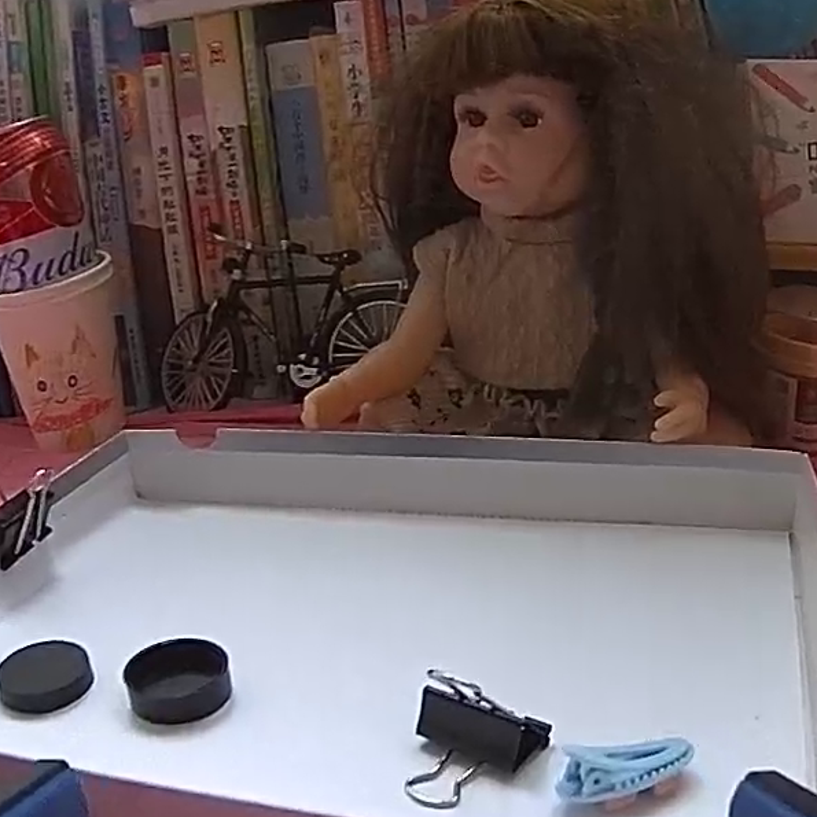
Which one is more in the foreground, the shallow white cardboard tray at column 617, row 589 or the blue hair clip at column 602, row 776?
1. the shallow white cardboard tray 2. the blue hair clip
2
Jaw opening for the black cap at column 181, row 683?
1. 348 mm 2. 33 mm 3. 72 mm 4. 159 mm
2
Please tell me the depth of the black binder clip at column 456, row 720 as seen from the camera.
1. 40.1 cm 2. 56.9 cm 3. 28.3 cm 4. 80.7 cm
3
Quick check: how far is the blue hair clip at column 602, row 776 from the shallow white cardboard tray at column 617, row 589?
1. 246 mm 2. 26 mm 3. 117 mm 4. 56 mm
3
